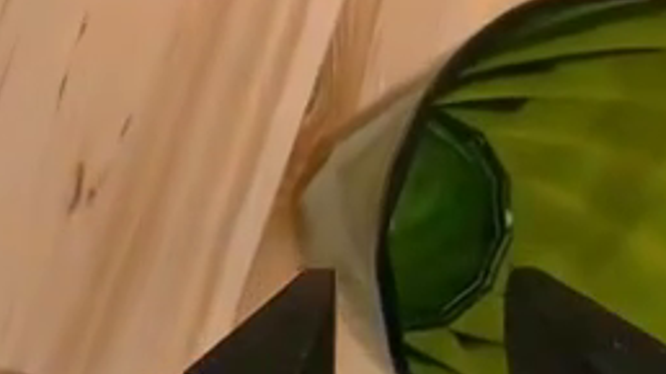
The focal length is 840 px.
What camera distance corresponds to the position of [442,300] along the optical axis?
0.781 ft

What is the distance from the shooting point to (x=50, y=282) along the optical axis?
222mm

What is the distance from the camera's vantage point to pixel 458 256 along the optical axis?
0.24 m

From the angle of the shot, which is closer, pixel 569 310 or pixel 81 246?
pixel 569 310

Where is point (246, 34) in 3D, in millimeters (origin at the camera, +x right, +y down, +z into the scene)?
(-24, -43, 235)

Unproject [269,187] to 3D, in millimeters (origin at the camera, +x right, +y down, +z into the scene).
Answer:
(-18, 0, 237)

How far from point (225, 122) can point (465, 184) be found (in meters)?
0.07

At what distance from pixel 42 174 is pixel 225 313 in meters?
0.06

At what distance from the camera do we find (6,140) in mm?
218

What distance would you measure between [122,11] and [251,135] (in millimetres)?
48

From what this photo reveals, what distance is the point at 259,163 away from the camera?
0.24 m

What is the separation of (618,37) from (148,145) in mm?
127

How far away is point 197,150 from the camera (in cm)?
23.2

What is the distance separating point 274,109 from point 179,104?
0.03m

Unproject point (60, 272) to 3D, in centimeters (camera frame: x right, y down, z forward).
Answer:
(-7.2, 2.2, 22.3)

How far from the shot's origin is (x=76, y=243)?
0.733ft

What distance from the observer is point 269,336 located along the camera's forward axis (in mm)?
83

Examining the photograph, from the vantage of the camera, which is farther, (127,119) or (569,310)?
(127,119)

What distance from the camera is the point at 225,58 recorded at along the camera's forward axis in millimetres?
233

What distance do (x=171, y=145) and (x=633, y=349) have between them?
0.17 meters
